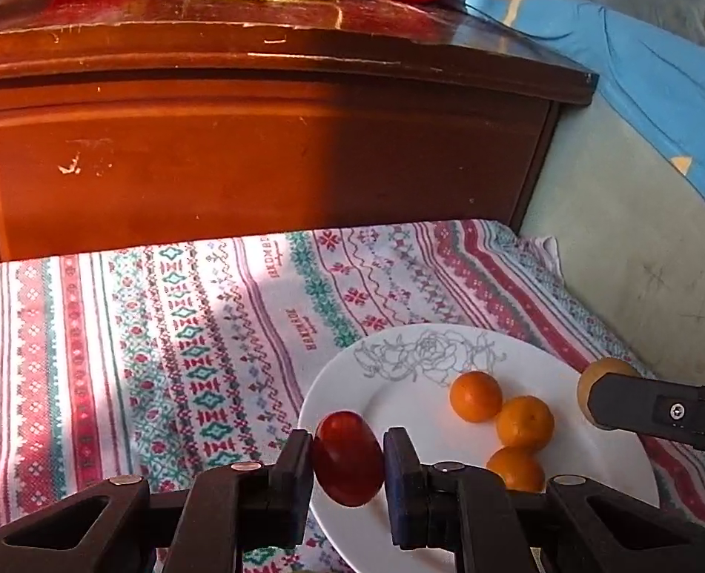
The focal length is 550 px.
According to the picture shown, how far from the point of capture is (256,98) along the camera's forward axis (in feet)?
1.12

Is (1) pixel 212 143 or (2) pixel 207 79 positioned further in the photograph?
(1) pixel 212 143

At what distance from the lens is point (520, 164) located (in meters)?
0.46

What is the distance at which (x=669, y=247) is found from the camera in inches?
14.02

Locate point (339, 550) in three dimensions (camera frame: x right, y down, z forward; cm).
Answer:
(-0.5, 11.0, 21.2)

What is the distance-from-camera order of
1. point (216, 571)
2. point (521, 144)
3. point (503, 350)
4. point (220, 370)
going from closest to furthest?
point (216, 571) → point (220, 370) → point (503, 350) → point (521, 144)

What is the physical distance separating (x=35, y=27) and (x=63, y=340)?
0.605 feet

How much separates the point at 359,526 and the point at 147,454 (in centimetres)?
10.7

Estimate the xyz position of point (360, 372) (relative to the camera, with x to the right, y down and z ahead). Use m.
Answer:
(0.005, 0.048, 0.306)

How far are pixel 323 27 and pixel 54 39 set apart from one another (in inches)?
6.31

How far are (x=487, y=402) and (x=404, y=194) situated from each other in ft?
0.65

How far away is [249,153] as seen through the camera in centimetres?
36.3

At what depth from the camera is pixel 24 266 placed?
12.24 inches

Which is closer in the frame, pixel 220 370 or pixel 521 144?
pixel 220 370

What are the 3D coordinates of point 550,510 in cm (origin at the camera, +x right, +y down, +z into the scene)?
(3.5, 4.0, 8.9)

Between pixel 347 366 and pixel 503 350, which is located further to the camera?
pixel 503 350

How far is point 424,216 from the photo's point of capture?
1.483 feet

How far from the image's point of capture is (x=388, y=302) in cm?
38.1

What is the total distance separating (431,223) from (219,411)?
9.66 inches

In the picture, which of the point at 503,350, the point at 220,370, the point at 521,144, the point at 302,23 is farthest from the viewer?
the point at 521,144

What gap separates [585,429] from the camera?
304mm

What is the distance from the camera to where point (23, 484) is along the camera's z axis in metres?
0.21

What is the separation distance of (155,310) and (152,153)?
0.336 feet
